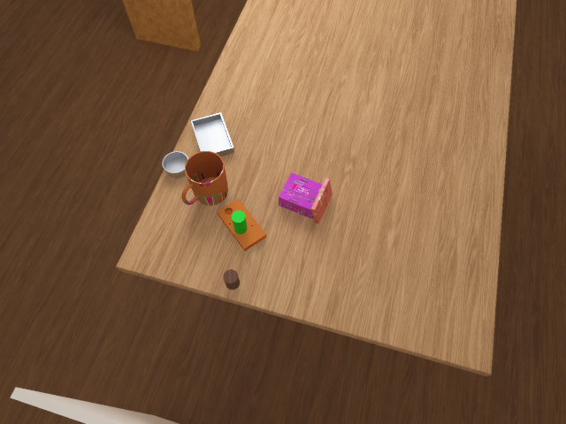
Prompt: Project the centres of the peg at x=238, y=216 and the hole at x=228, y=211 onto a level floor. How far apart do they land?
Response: Approx. 60 millimetres

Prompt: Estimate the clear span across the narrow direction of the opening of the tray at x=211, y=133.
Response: Approx. 84 millimetres

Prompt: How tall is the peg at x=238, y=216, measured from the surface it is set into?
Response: Approx. 67 millimetres

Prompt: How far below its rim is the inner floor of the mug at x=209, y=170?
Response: Approx. 117 millimetres

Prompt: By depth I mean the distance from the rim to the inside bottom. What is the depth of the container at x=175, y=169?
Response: Approx. 24 millimetres

